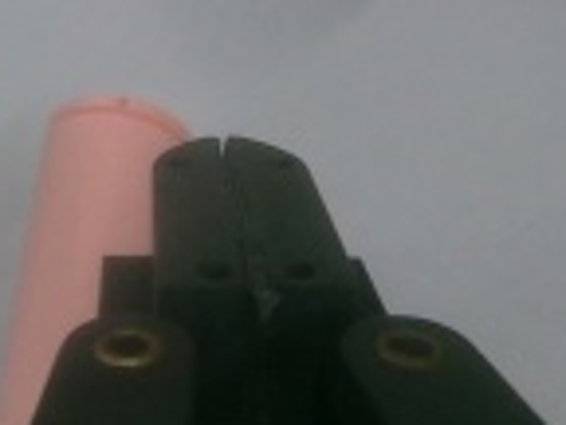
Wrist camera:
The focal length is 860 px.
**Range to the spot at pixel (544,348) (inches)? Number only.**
7.9

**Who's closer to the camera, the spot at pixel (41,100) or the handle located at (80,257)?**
handle located at (80,257)

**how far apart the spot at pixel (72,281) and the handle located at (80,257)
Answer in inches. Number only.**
0.2

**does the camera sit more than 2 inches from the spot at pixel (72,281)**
Yes

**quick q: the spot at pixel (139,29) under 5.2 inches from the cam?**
No

